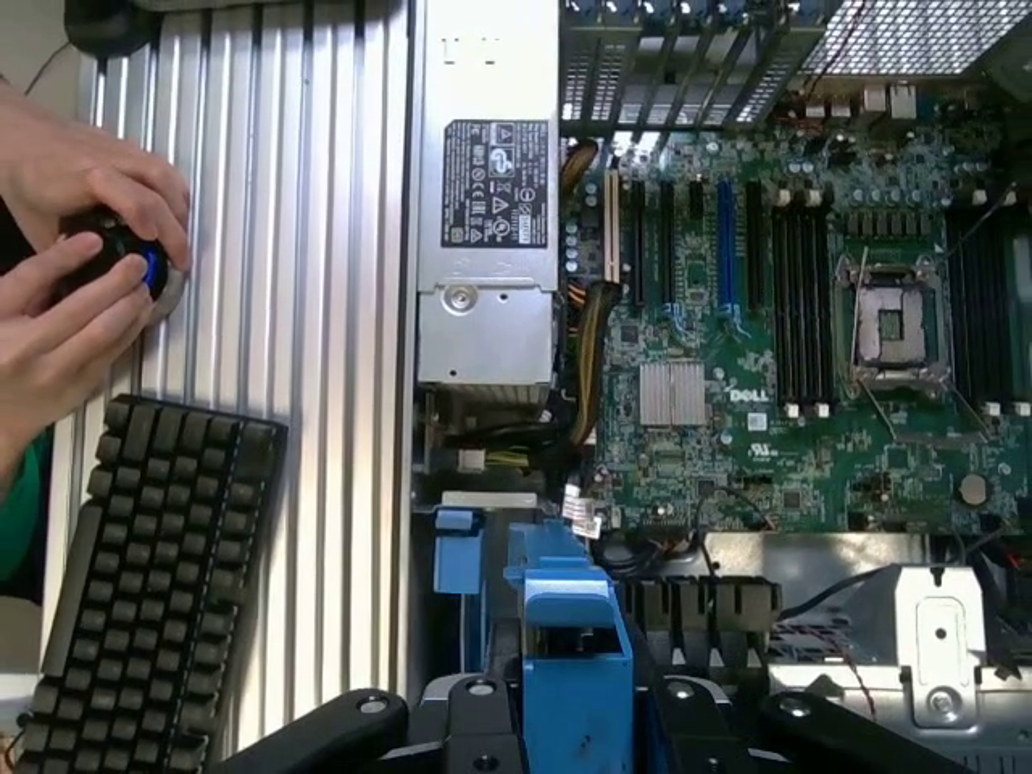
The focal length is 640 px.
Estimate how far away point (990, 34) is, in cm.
37.9
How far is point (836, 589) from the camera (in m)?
0.397
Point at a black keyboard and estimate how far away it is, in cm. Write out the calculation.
Pixel: (153, 582)
Edge pixels: (64, 577), (236, 620)
Span in pixels = sqrt((236 - 64)^2 + (620 - 577)^2) = 177 px
Physical span: about 11.9 cm
Distance = focal length * physical span / span in pixels = 640 * 11.9 / 177 = 43.0 cm
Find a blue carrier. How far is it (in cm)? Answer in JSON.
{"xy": [566, 620], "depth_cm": 11.0}
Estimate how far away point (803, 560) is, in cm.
43.5
